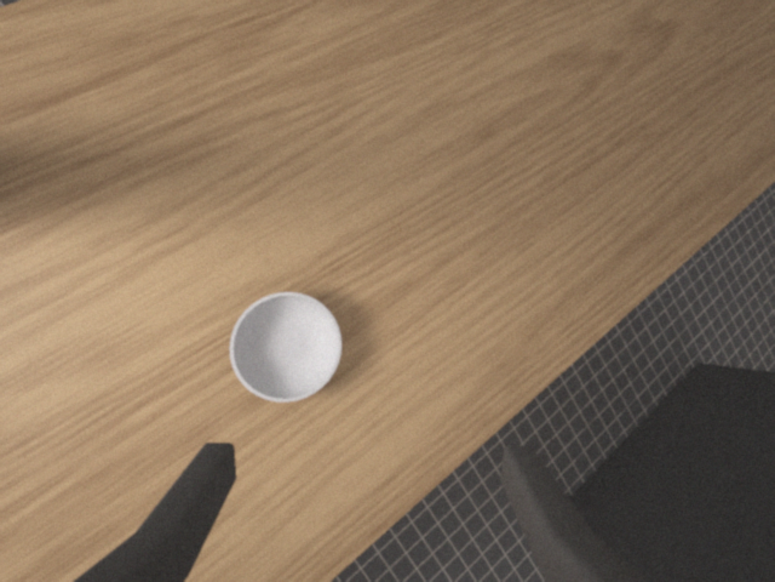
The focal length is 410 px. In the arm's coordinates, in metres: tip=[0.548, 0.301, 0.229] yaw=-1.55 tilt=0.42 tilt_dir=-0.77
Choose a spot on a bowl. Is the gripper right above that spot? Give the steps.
Bowl: pixel (285, 347)
Going straight down, the gripper lands at: (276, 349)
Gap right in the picture ≈ 0.009 m
Gap up in the picture ≈ 0.002 m
Picture right, in the arm's axes = (cos(yaw), sin(yaw)) = (cos(-1.55), sin(-1.55)) = (0.021, -1.000)
Picture up, in the arm's axes = (-sin(yaw), cos(yaw)) = (1.000, 0.021)
Move = gap right · picture right + gap up · picture up = 0.009 · (0.021, -1.000) + 0.002 · (1.000, 0.021) = (0.002, -0.009) m
Goal = tip + move = (0.548, 0.301) + (0.002, -0.009) = (0.550, 0.292) m
Distance to move = √(0.002² + (-0.009)²) = 0.009 m
Lined up (within 0.02 m)? 0.009 < 0.02, so yes
